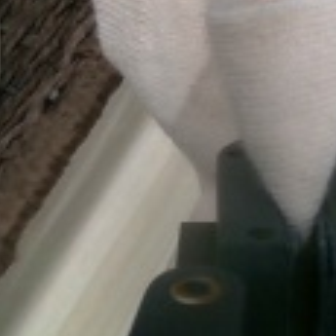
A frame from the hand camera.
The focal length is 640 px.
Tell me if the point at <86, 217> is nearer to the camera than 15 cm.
No

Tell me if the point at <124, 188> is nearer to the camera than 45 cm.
Yes

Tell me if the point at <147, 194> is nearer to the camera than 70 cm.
Yes

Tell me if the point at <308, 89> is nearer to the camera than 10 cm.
Yes

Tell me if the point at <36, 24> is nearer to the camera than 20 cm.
No

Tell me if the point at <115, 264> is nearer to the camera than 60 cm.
Yes

